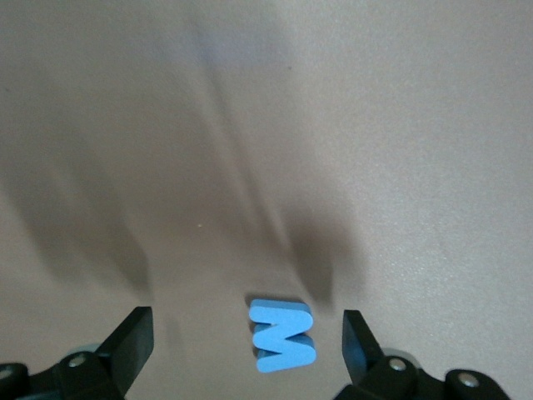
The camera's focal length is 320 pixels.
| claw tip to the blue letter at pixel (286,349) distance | 0.9in |
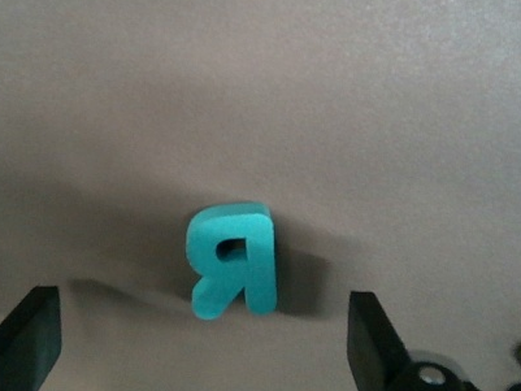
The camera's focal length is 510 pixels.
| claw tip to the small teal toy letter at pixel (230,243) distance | 1.4in |
